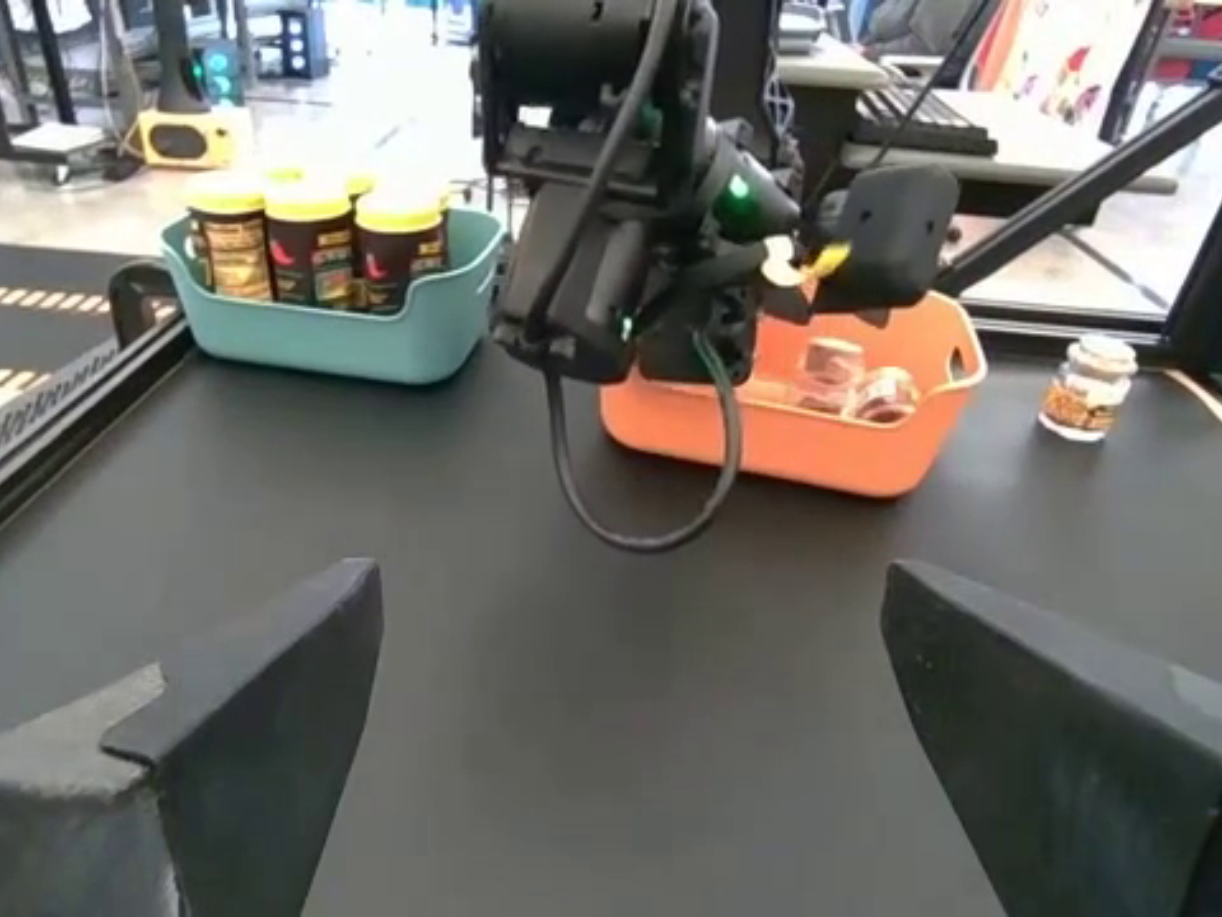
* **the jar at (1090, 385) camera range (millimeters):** 507
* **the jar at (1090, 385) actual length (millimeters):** 66
